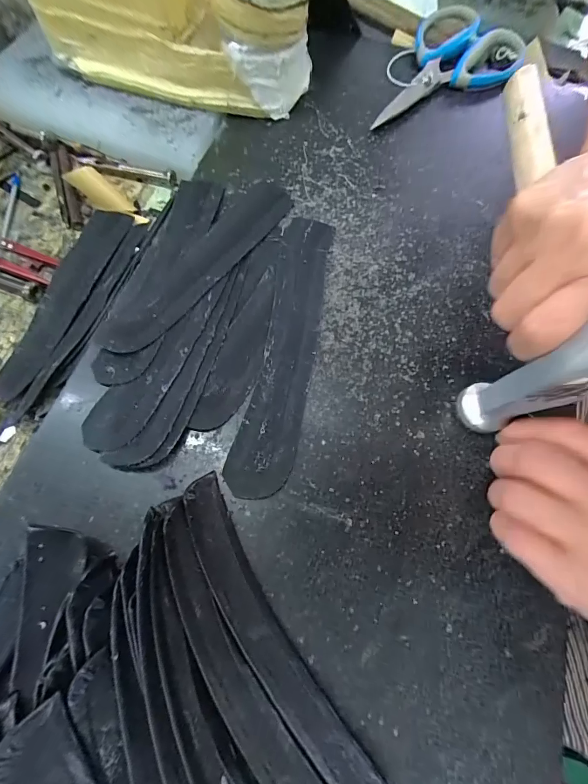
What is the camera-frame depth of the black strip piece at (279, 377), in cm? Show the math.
Edges: (324, 223), (249, 500)
Physical span across the line of sight ≈ 18.2 cm
Apparent span = √((324 - 249)² + (500 - 223)²) = 287 px
Focal length ≈ 350 px
Depth = focal length · physical span / apparent span = 350 · 18.2 / 287 = 22.2 cm
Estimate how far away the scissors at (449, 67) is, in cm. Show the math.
Edges: (378, 115), (523, 63)
Physical span across the line of sight ≈ 13.8 cm
Apparent span = √((523 - 378)² + (115 - 63)²) = 154 px
Depth = focal length · physical span / apparent span = 350 · 13.8 / 154 = 31.4 cm
